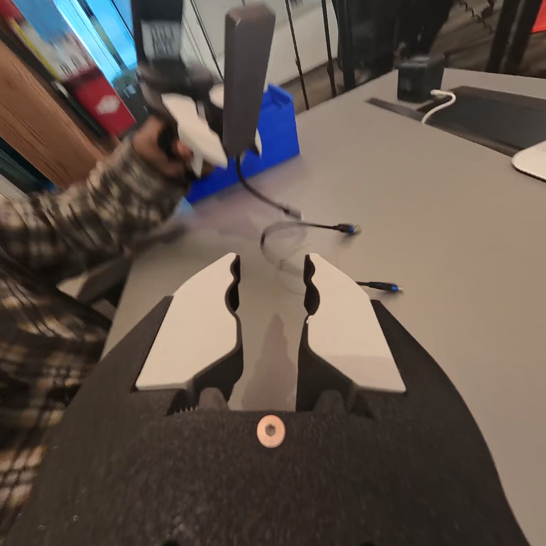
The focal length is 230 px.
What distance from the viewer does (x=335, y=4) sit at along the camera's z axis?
71.38 inches

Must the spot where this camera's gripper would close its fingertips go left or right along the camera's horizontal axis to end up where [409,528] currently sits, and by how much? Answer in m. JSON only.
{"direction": "right", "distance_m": 0.022}

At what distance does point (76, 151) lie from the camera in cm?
61.9

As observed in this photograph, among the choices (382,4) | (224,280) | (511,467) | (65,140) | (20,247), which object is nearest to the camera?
(224,280)

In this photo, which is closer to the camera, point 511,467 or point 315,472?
point 315,472

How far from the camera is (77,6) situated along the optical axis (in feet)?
10.31

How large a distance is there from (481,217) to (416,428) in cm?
28.7

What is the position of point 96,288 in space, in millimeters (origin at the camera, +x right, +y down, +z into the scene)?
(-401, 35, 521)

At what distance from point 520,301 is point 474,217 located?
0.11 m

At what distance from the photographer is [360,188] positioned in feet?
1.13

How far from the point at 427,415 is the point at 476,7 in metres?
5.62

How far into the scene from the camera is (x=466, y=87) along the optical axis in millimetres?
432

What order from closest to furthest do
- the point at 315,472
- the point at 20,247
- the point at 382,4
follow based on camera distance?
the point at 315,472 → the point at 20,247 → the point at 382,4

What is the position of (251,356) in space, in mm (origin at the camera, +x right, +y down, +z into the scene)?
(-22, 85, 232)

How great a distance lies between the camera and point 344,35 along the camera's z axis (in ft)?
3.17

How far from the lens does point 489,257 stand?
21.6cm

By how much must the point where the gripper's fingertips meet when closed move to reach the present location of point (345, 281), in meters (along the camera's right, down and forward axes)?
(0.032, 0.013, -0.040)

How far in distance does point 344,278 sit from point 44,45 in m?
0.83

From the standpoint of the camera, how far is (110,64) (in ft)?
11.64

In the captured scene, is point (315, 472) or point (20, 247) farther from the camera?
point (20, 247)

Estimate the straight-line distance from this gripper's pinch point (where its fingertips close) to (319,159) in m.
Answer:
0.38

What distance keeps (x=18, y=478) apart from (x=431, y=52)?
4437 mm

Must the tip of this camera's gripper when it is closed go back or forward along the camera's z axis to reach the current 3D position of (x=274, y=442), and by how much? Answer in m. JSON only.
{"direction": "back", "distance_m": 0.093}

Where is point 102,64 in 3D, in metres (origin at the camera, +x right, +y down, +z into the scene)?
(-2.619, -3.205, 3.525)

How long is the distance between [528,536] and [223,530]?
0.613 feet

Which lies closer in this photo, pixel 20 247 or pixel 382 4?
pixel 20 247

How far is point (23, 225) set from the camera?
1.088ft
